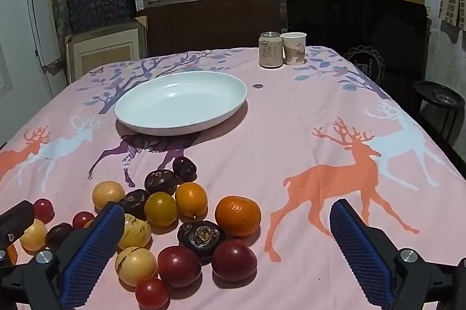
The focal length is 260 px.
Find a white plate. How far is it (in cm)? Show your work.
Pixel: (186, 102)
Opposite edges: (115, 114), (246, 92)
Apparent size = sqrt((246 - 115)^2 + (114 - 92)^2) = 133 px
Physical size ≈ 24.9 cm
Depth = focal length * physical size / apparent size = 260 * 24.9 / 133 = 48.7 cm
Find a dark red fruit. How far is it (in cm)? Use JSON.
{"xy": [180, 268], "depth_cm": 18.5}
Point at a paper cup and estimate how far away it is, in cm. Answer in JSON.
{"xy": [292, 40], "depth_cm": 63.4}
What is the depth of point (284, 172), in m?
0.323
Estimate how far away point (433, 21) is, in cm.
120.1
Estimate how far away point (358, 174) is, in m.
0.305
